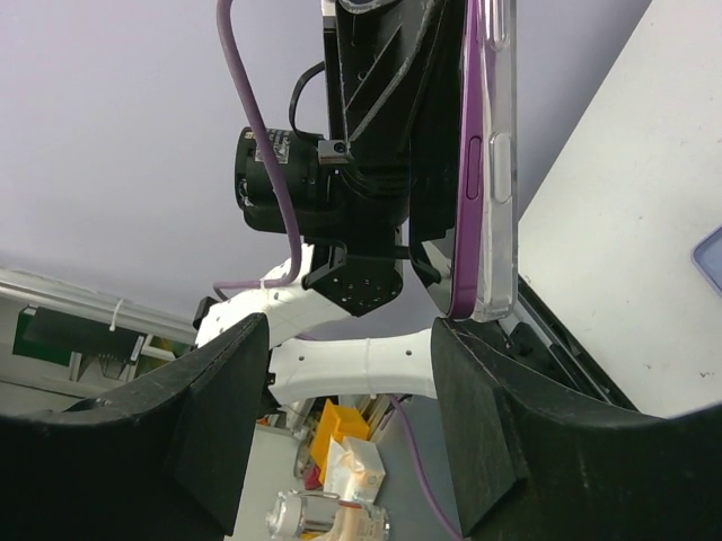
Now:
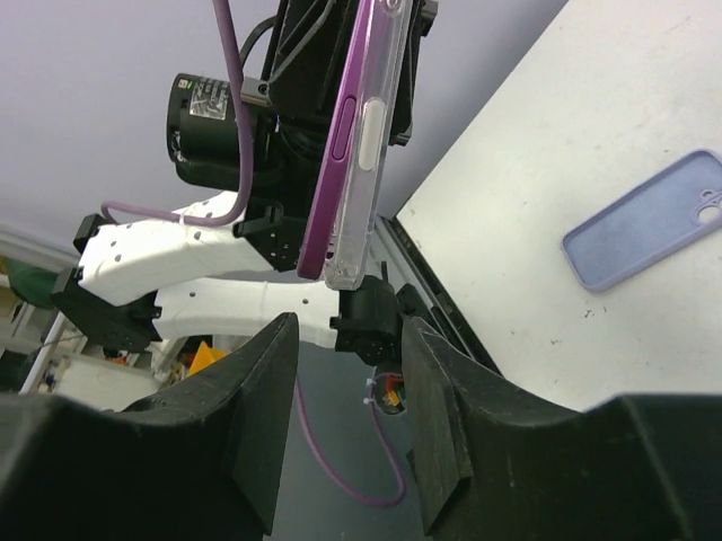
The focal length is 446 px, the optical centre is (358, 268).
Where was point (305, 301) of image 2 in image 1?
[408, 352]
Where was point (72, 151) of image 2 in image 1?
[198, 239]
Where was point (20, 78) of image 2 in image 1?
[156, 187]
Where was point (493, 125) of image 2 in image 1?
[591, 142]
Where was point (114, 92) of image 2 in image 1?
[225, 183]
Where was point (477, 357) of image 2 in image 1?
[611, 398]
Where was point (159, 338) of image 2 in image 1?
[278, 403]
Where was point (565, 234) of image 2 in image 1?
[696, 246]
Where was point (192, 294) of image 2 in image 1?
[301, 358]
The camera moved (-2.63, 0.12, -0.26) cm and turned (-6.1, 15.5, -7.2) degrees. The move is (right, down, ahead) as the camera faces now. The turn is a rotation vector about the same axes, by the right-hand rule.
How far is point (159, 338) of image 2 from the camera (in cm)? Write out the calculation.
Same point in image 1: (278, 403)
Lens distortion: small
Corrected for the turn = (278, 403) rotated by (6.1, -15.5, 7.2) degrees = (133, 343)
Disparity in x = 133 − 159 = -26 px
Pixels from centre = 133 − 358 = -225 px
Depth = (focal length × move right − pixels from centre × move ahead) / disparity = (446 × (-2.63) − (-225) × (-0.26)) / (-26) = (-1172.98 − 58.5) / (-26) = -1231.48 / (-26) = 47.4 cm
